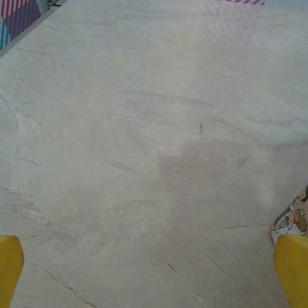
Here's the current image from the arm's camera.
I want to know how far the surface at [136, 143] is from the surface at [126, 172]. 1.1 in
Identify the one closer to the camera: the surface at [83, 283] or the surface at [136, 143]. the surface at [83, 283]
is the surface at [191, 222] further away than 10 in from cam nope
how much further back is the surface at [126, 172] compared to the surface at [294, 205] 2.0 in
